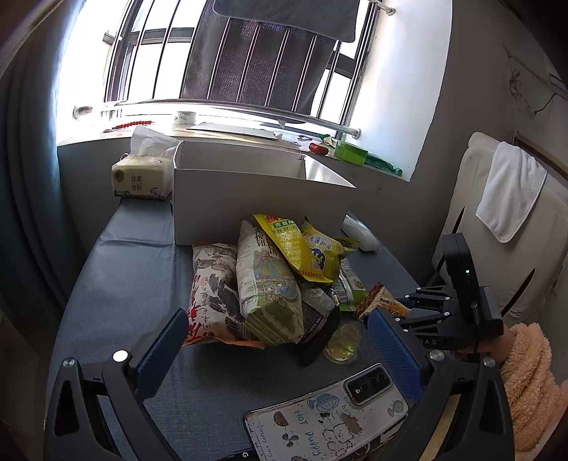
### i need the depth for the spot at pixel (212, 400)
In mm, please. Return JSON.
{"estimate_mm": 148}

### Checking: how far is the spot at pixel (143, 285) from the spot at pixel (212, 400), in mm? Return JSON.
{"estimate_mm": 157}

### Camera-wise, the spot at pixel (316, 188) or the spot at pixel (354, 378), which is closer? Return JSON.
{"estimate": "spot at pixel (354, 378)"}

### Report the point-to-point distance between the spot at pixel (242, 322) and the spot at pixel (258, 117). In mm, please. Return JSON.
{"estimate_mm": 928}

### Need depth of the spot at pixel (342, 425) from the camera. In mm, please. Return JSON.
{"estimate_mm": 139}

